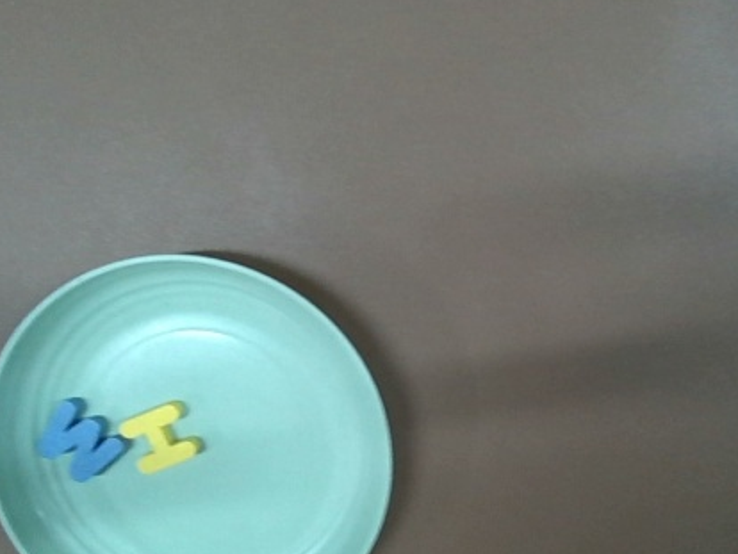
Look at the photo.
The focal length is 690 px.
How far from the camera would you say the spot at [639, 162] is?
33 centimetres
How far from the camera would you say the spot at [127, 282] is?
34 centimetres
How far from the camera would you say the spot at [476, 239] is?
34 centimetres
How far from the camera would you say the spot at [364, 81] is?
34 centimetres
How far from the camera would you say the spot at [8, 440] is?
35 centimetres
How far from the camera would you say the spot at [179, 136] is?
35 centimetres
